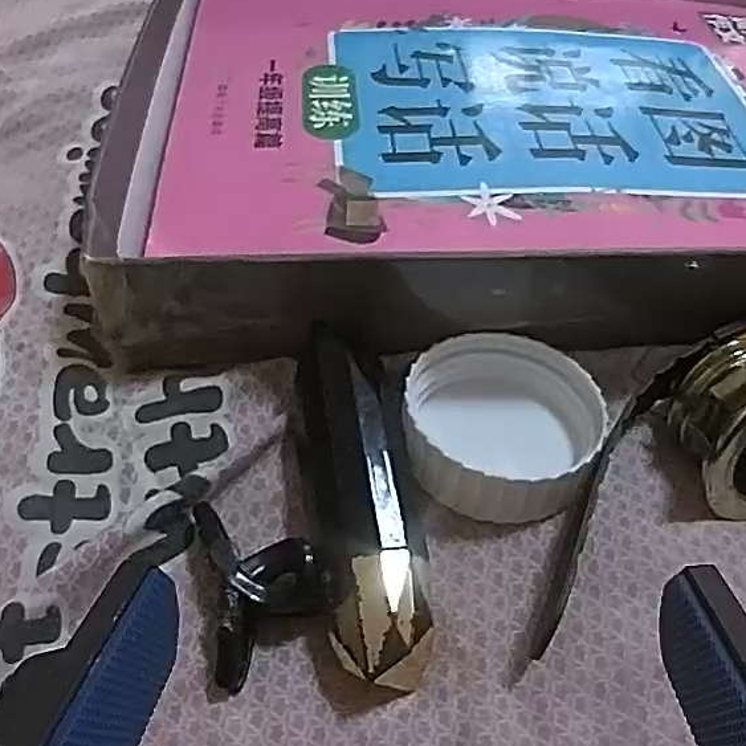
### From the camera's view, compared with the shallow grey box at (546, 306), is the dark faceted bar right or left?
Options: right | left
left

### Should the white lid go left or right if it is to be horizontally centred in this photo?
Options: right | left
left

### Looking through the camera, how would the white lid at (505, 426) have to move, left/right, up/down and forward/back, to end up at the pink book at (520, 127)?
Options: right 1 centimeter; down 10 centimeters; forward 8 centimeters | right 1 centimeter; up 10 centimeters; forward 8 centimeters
right 1 centimeter; up 10 centimeters; forward 8 centimeters

